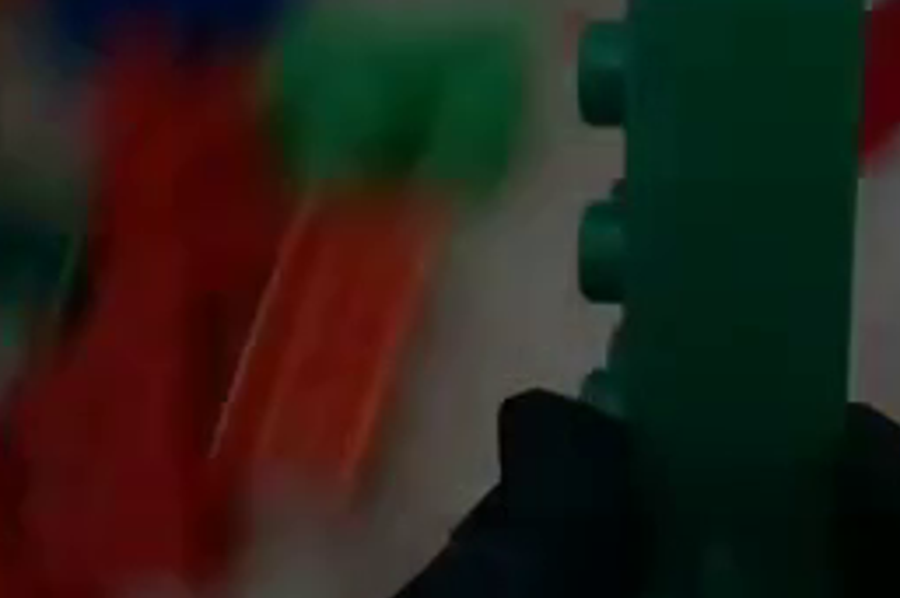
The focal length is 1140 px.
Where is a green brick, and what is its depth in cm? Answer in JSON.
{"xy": [726, 71], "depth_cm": 9.1}
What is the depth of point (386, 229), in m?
0.274
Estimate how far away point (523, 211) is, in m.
0.301
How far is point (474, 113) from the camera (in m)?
0.297
